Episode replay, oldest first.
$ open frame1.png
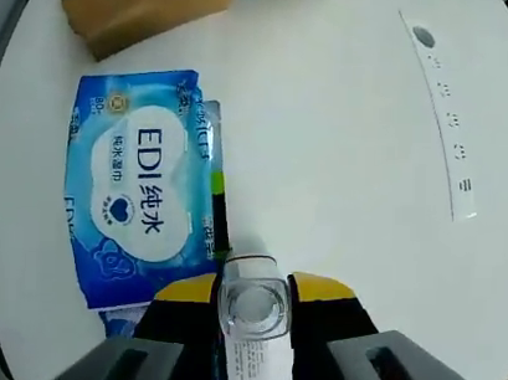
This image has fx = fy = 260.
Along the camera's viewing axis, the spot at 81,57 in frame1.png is 21 cm out.
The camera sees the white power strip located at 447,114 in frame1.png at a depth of 25 cm.
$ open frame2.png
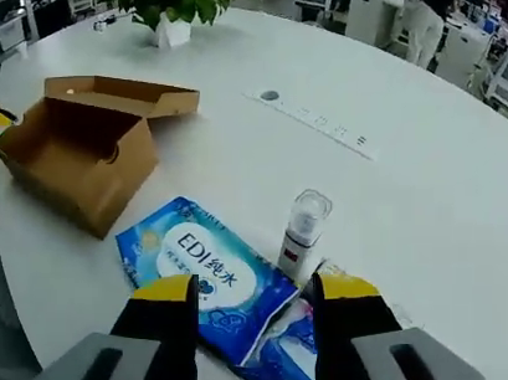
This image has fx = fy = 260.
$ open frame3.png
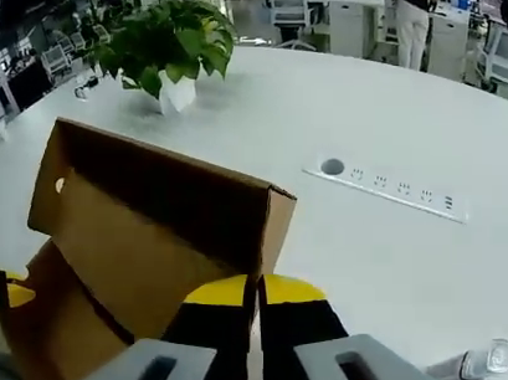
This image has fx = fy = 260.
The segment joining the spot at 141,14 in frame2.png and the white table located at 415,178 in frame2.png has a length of 79 cm.
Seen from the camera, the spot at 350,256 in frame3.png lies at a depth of 32 cm.
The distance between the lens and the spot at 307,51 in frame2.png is 70 cm.
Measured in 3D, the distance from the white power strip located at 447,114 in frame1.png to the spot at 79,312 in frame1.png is 46 cm.
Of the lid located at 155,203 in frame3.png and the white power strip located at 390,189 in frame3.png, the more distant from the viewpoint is the white power strip.
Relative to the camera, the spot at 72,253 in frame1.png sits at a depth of 20 cm.
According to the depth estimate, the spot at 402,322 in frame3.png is 24 cm from the camera.
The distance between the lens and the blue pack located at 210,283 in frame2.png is 24 cm.
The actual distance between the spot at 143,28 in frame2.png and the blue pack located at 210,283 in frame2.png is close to 110 cm.
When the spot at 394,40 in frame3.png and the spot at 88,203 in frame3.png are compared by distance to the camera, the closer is the spot at 88,203 in frame3.png.
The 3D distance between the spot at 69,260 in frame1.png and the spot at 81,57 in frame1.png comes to 21 cm.
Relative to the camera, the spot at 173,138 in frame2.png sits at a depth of 43 cm.
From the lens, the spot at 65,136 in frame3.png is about 24 cm away.
